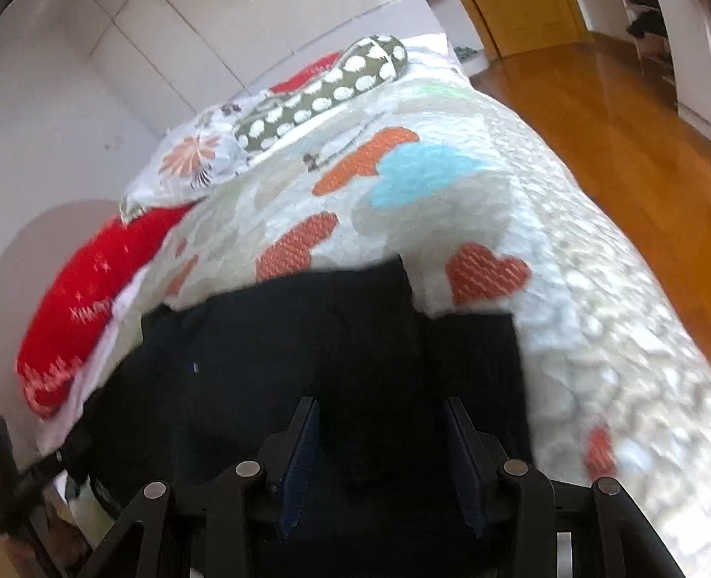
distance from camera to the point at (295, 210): 12.7 inches
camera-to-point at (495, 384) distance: 4.7 inches
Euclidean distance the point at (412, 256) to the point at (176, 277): 17.7 inches
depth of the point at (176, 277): 19.3 inches
